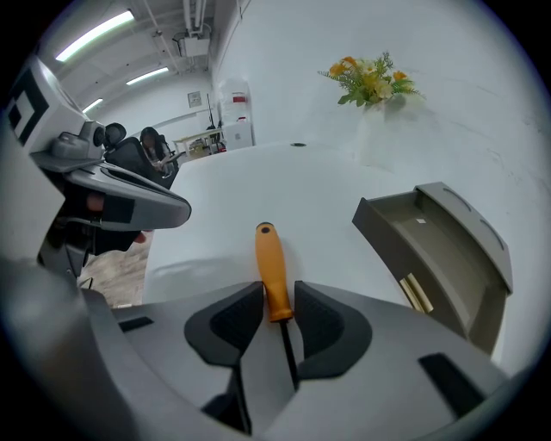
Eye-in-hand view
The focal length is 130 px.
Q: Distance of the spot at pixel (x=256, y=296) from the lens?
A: 0.090 m or so.
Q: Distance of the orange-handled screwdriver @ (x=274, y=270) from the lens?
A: 0.115 m or so.
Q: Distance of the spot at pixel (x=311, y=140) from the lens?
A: 0.587 m or so.
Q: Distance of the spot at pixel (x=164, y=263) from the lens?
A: 0.131 m or so.
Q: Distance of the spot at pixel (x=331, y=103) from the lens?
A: 0.394 m or so.
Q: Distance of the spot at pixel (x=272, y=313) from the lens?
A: 0.098 m or so.
